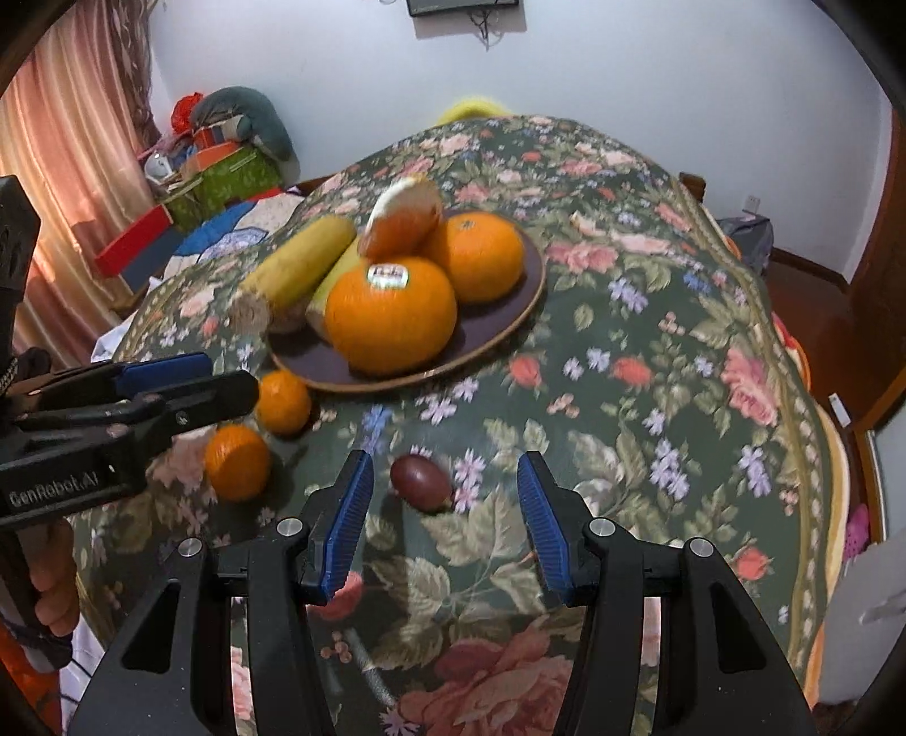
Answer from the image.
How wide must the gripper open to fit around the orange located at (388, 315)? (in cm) 6.4
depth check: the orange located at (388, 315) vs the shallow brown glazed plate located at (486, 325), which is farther shallow brown glazed plate
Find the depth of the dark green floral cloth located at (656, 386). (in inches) 6.3
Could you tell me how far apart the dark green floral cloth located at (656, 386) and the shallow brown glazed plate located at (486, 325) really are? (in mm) 98
